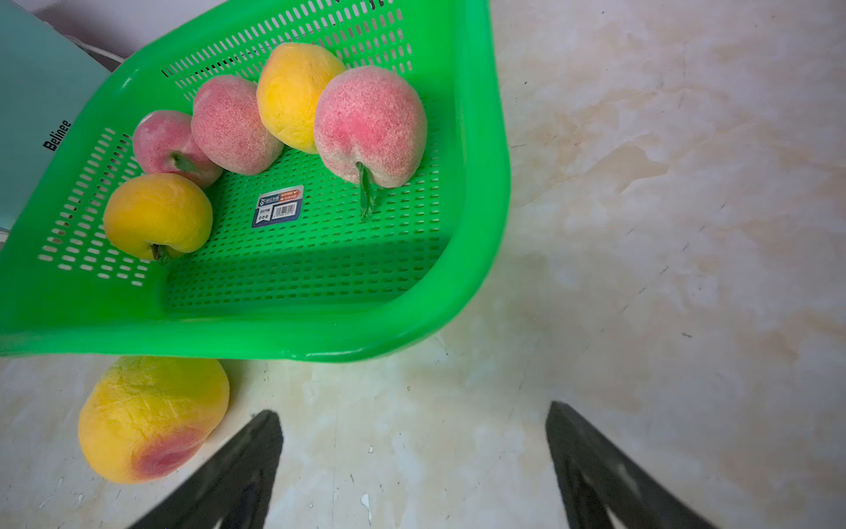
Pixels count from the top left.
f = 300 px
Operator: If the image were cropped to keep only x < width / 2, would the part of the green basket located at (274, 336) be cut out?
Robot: no
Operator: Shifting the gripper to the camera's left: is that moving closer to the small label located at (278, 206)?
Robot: yes
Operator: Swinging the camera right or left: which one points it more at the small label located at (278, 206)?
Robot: left
